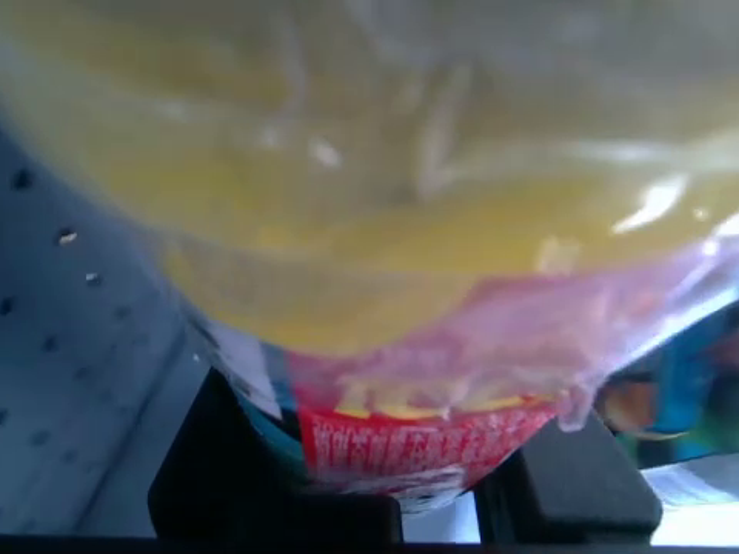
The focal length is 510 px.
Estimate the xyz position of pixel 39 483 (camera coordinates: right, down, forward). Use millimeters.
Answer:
(-112, 70, 160)

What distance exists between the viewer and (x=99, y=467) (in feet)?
0.639

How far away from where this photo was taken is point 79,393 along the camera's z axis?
6.59 inches

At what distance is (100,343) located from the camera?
0.172 metres

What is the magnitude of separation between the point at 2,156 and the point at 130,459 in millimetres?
149

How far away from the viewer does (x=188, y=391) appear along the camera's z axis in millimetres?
234

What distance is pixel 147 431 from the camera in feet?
0.710

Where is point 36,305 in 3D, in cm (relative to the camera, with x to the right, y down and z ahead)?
(-9.4, 0.8, 13.4)

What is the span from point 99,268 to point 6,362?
0.040 metres

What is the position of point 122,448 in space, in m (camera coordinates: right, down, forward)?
(-0.108, 0.075, 0.210)

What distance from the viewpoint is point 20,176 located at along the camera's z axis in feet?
0.374

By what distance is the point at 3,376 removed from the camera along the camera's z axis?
130mm

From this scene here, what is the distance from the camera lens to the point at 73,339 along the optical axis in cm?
15.5

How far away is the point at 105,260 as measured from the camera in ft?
0.521
